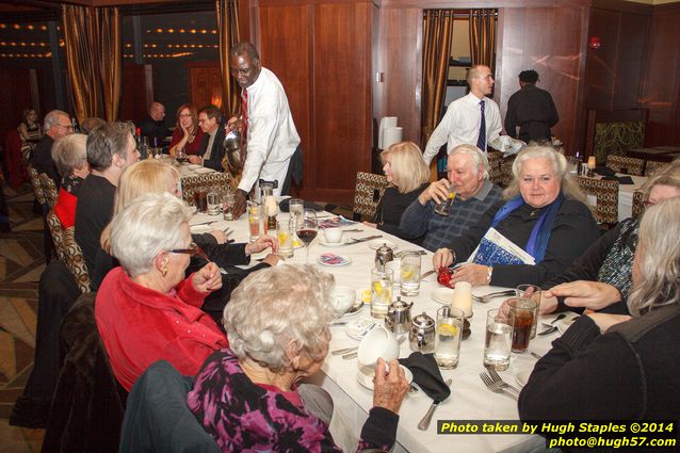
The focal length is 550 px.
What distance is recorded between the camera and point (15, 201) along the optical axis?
8000mm

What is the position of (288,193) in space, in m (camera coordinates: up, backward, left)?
(0.30, -4.98, 0.47)

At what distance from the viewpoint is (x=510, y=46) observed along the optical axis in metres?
7.85

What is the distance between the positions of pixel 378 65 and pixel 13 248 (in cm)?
513

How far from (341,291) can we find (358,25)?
18.9ft

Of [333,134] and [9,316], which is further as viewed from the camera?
[333,134]

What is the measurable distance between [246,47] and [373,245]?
216 centimetres

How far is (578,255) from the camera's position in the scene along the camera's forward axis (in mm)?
2531

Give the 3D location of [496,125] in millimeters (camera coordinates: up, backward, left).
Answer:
(1154, -6301, -1779)

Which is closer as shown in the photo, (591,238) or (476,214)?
(591,238)

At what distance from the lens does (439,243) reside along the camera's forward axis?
130 inches

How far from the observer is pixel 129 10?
8.30m

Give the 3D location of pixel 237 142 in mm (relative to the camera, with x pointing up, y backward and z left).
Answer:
(771, -5062, 942)

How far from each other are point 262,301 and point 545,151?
1.88 m

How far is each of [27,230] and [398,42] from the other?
5.36 metres

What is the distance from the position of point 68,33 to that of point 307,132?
3945mm

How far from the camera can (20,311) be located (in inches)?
168

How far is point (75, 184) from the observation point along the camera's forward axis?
146 inches

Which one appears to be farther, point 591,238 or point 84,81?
point 84,81

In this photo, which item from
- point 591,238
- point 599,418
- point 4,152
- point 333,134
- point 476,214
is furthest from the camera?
point 4,152

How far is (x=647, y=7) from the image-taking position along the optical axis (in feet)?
28.6

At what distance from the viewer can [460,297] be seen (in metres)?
2.03

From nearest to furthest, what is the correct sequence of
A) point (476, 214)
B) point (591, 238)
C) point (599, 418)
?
point (599, 418)
point (591, 238)
point (476, 214)
